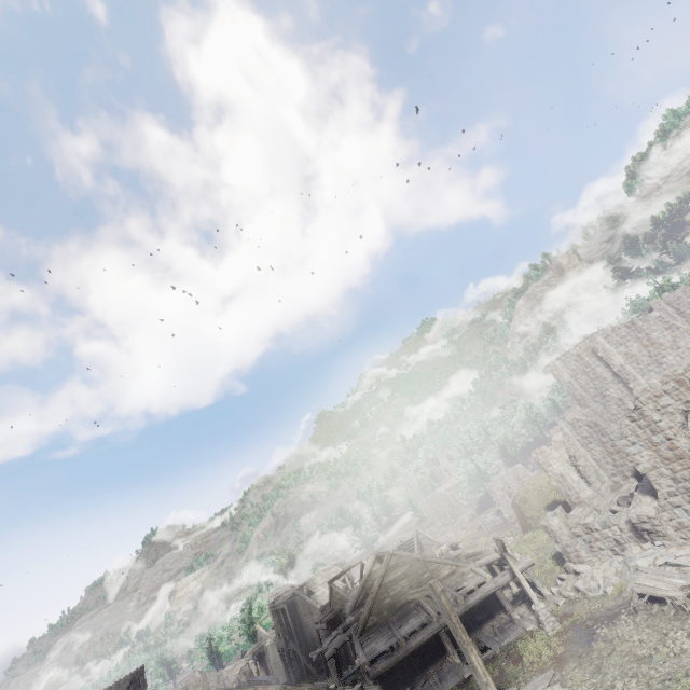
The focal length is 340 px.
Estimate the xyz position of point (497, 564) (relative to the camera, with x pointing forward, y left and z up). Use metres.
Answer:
(24.69, -10.92, -15.70)

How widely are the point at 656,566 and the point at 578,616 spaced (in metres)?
4.61

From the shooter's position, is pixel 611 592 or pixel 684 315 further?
pixel 684 315

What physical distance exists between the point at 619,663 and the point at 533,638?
19.1 feet

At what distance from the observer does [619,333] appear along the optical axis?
3506 cm

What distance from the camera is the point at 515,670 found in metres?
16.6

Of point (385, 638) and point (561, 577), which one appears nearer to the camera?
point (385, 638)

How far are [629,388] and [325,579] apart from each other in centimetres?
4762

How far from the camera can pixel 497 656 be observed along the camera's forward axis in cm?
1858

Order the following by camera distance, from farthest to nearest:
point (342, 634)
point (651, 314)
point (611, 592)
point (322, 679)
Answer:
point (322, 679) > point (651, 314) > point (342, 634) > point (611, 592)

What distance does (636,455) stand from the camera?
62.0 ft

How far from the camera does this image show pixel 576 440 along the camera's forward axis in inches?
1174

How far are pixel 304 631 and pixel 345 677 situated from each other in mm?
28758

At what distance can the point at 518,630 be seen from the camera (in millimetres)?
19391

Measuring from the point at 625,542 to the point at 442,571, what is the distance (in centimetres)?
1073

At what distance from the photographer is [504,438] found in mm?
76625

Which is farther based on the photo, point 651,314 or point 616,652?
point 651,314

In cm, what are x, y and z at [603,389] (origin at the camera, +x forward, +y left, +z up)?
(3644, -2727, -473)

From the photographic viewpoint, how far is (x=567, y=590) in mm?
20516

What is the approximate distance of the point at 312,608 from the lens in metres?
47.5

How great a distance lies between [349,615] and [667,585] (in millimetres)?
22746

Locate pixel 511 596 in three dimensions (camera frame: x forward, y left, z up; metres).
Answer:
(23.69, -11.44, -17.28)

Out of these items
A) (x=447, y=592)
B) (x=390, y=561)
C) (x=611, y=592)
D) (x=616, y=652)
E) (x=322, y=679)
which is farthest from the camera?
(x=322, y=679)
